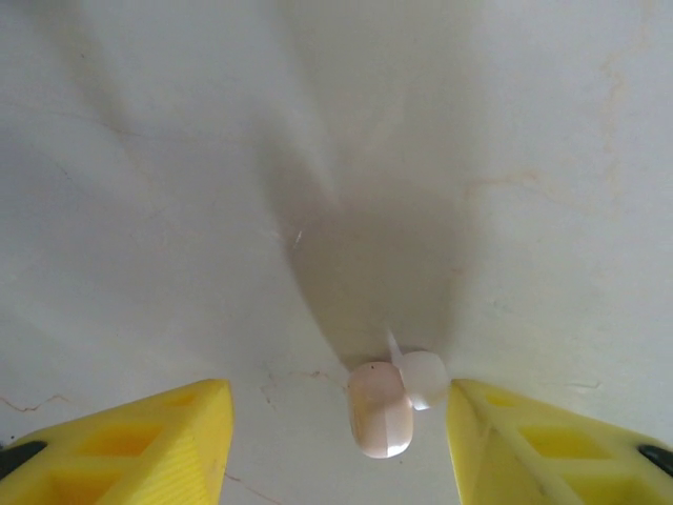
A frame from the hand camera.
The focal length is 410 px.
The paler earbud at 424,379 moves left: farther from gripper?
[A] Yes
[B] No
B
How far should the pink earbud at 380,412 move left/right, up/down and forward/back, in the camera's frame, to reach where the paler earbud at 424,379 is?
right 11 mm, up 6 mm, forward 6 mm
